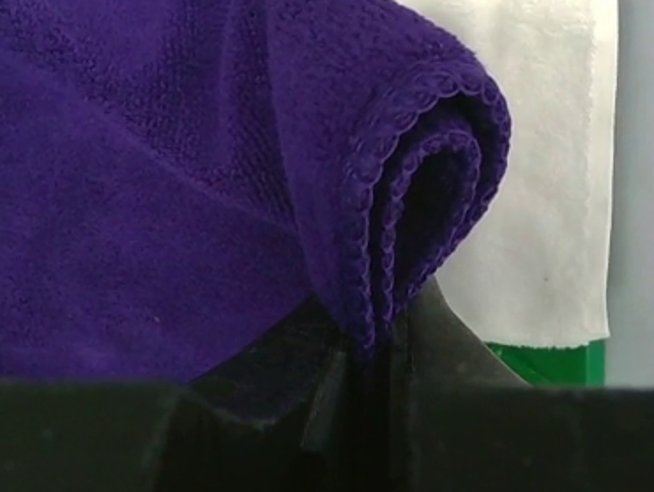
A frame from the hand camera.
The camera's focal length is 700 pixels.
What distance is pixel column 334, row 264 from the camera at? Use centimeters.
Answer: 10.3 centimeters
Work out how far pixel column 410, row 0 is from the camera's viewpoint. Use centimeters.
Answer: 24.4 centimeters
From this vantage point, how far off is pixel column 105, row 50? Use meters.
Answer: 0.163 meters
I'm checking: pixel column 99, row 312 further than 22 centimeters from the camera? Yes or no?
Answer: No
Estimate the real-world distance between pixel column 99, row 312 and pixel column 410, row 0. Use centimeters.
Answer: 15.1 centimeters
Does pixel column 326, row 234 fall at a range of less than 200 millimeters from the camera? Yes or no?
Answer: Yes
